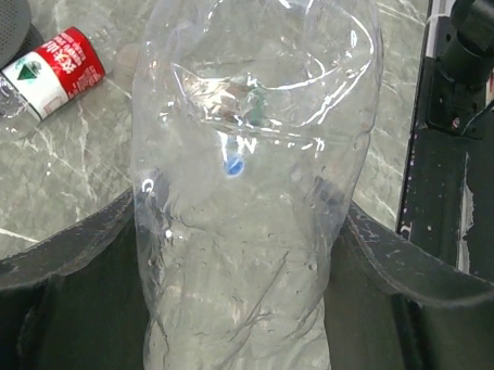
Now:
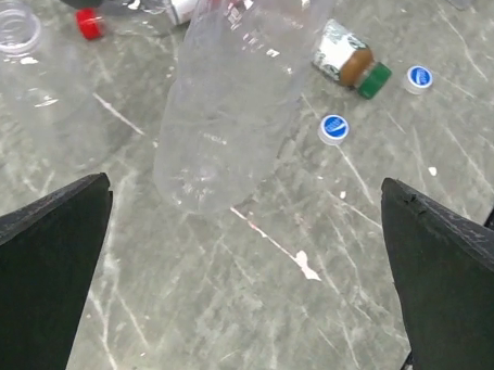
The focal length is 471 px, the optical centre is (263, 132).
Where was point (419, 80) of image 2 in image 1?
hidden
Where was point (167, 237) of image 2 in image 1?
hidden
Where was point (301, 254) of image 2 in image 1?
hidden
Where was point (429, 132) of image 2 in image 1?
hidden
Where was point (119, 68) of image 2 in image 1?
out of view
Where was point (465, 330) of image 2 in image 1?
on the gripper
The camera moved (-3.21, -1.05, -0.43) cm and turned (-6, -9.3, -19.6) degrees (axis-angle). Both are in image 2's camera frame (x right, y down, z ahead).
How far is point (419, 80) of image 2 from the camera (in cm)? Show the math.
In image 1: hidden, so can't triangulate
Estimated depth ≈ 54.3 cm
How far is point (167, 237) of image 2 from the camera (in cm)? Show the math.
In image 1: hidden, so can't triangulate
Estimated depth ≈ 44.2 cm
